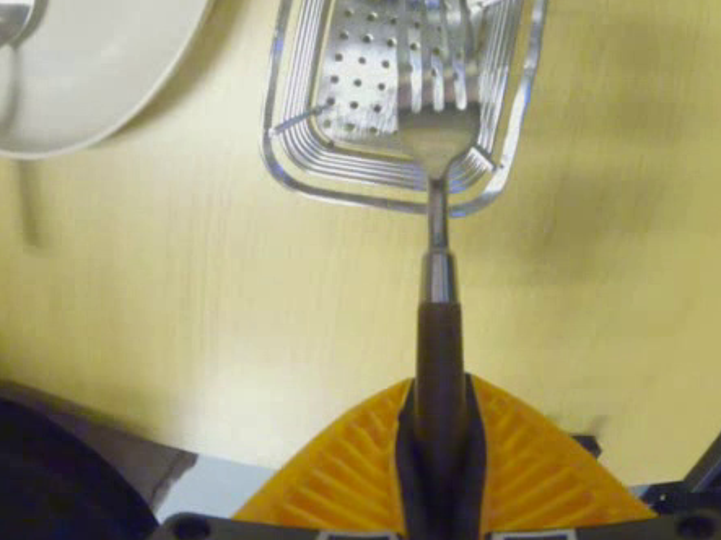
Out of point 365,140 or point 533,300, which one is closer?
point 365,140

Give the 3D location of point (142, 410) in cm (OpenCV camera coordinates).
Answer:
(-14.9, 11.2, 33.0)

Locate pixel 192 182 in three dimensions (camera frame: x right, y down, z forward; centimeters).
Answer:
(-8.7, -4.8, 26.2)

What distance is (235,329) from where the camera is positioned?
29.8cm

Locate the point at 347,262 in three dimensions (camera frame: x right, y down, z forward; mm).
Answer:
(-7, -4, 278)

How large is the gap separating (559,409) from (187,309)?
24.0 cm

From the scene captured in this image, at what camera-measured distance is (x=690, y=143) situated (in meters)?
0.243

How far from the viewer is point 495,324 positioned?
29.5cm

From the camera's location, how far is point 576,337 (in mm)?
298

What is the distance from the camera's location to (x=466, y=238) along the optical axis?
0.272 m

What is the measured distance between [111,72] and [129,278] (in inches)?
5.06

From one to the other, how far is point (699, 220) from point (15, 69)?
0.406 m

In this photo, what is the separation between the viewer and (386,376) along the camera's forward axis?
1.015ft

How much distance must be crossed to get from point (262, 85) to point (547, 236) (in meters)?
0.172

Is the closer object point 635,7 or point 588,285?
point 635,7

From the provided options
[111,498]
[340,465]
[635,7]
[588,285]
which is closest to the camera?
[340,465]

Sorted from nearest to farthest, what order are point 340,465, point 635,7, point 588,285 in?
1. point 340,465
2. point 635,7
3. point 588,285

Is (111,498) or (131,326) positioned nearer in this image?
(131,326)

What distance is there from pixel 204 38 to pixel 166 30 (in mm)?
21

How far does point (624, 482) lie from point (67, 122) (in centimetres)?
47.7

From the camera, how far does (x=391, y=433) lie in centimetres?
11.8

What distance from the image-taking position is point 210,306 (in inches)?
11.49

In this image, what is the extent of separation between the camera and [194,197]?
0.871 feet
